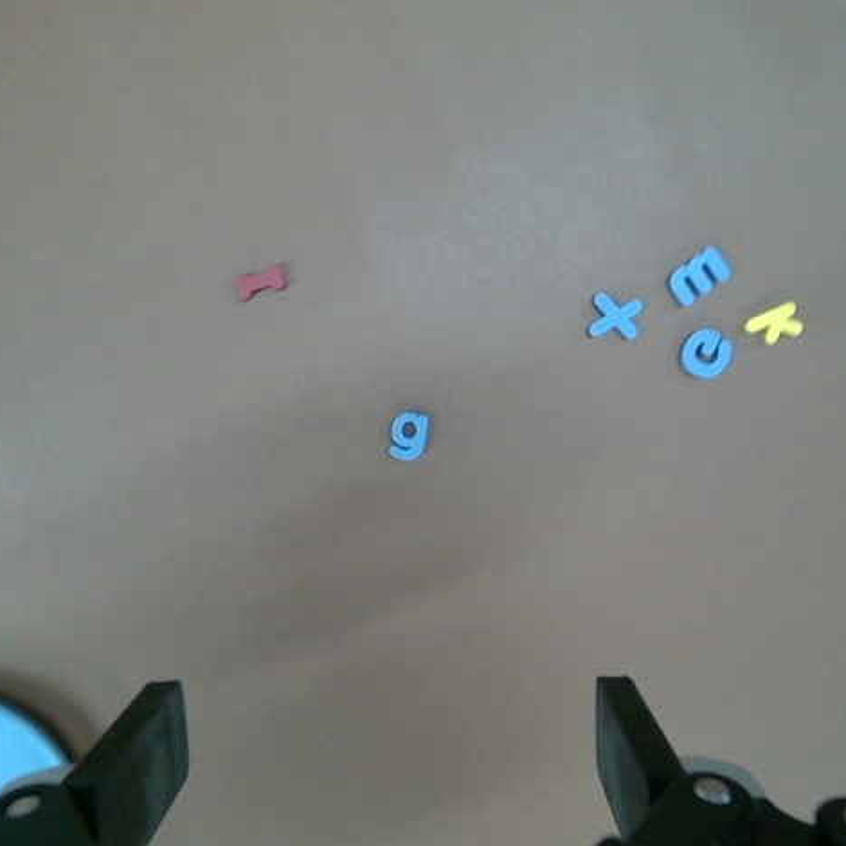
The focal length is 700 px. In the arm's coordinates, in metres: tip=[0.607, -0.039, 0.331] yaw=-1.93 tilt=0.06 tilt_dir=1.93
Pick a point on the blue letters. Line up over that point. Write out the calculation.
Blue letters: at (614, 317)
Going straight down, the gripper lands at: (438, 447)
Error right in the image ≈ 0.118 m
Error up in the image ≈ 0.089 m
Image right, in the arm's axes = (cos(yaw), sin(yaw)) = (cos(-1.93), sin(-1.93)) = (-0.352, -0.936)
Image up, in the arm's axes = (-sin(yaw), cos(yaw)) = (0.936, -0.352)
Move = error right · image right + error up · image up = 0.118 · (-0.352, -0.936) + 0.089 · (0.936, -0.352) = (0.042, -0.142) m
Target = tip + move = (0.607, -0.039) + (0.042, -0.142) = (0.649, -0.181) m
Distance to move = √(0.042² + (-0.142)²) = 0.148 m
Lined up before the move (within 0.02 m)? 0.148 ≥ 0.02, so no
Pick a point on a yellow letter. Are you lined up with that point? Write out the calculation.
Yellow letter: at (773, 324)
Going straight down, the gripper lands at: (438, 447)
Error right in the image ≈ 0.225 m
Error up in the image ≈ 0.083 m
Image right, in the arm's axes = (cos(yaw), sin(yaw)) = (cos(-1.93), sin(-1.93)) = (-0.352, -0.936)
Image up, in the arm's axes = (-sin(yaw), cos(yaw)) = (0.936, -0.352)
Move = error right · image right + error up · image up = 0.225 · (-0.352, -0.936) + 0.083 · (0.936, -0.352) = (-0.002, -0.240) m
Target = tip + move = (0.607, -0.039) + (-0.002, -0.240) = (0.605, -0.279) m
Distance to move = √((-0.002)² + (-0.240)²) = 0.240 m
Lined up (within 0.02 m)? 0.240 ≥ 0.02, so no
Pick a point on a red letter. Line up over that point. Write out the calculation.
Red letter: at (261, 283)
Going straight down, the gripper lands at: (438, 447)
Error right in the image ≈ -0.118 m
Error up in the image ≈ 0.114 m
Image right, in the arm's axes = (cos(yaw), sin(yaw)) = (cos(-1.93), sin(-1.93)) = (-0.352, -0.936)
Image up, in the arm's axes = (-sin(yaw), cos(yaw)) = (0.936, -0.352)
Move = error right · image right + error up · image up = -0.118 · (-0.352, -0.936) + 0.114 · (0.936, -0.352) = (0.148, 0.070) m
Target = tip + move = (0.607, -0.039) + (0.148, 0.070) = (0.755, 0.031) m
Distance to move = √(0.148² + 0.070²) = 0.164 m
Lined up before the move (within 0.02 m)? 0.164 ≥ 0.02, so no
